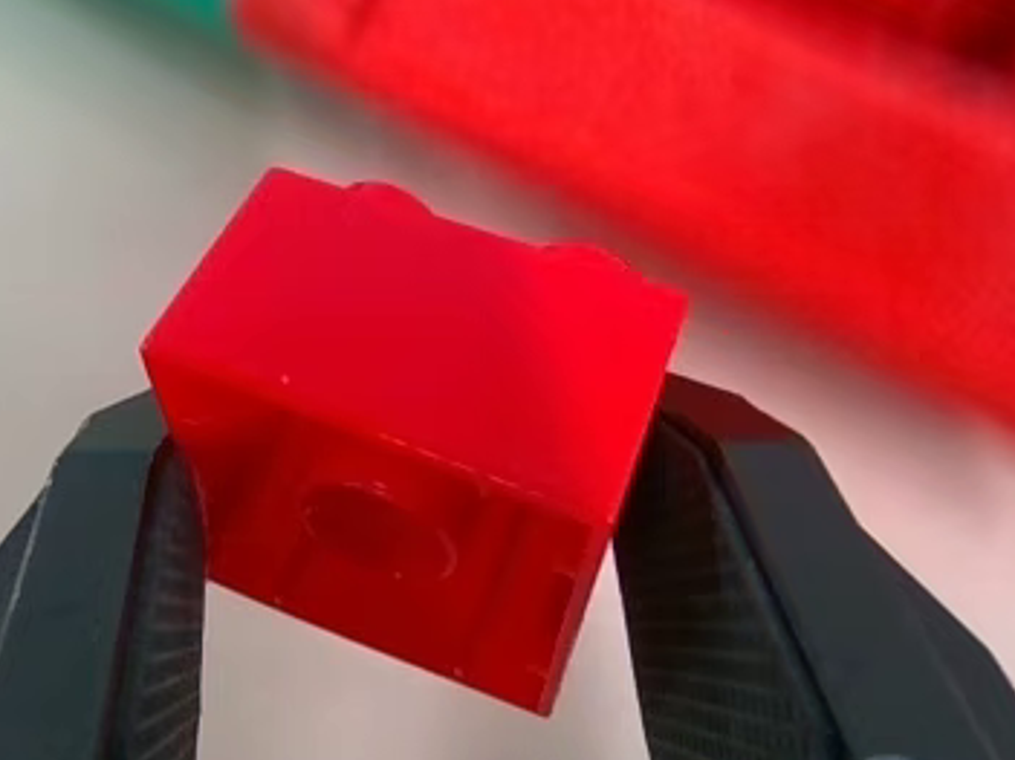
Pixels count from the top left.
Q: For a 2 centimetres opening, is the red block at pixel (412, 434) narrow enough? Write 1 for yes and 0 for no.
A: 0
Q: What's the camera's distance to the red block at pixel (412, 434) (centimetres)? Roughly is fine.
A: 8 centimetres
